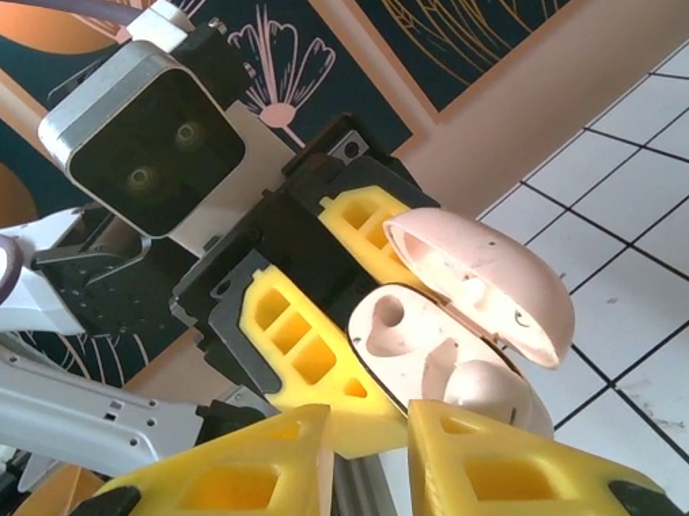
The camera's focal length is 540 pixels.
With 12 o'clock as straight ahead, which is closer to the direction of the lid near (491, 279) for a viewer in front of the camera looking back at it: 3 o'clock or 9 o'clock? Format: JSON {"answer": "9 o'clock"}
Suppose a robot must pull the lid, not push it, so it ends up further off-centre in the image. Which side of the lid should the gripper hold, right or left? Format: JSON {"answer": "right"}
